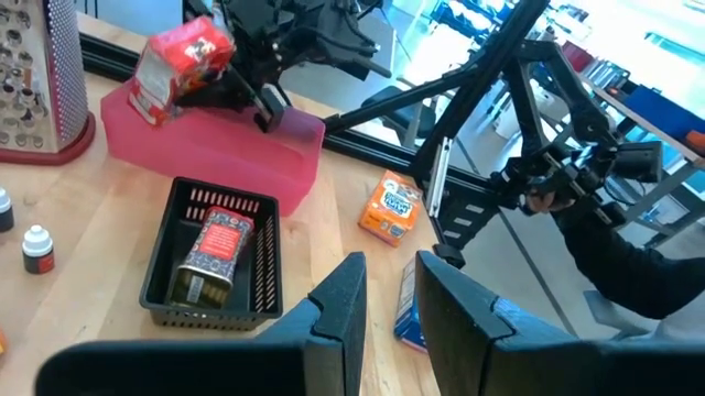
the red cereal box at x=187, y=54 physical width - 67 millimeters.
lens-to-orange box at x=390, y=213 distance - 516 millimeters.
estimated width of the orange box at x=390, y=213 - 71 millimeters.
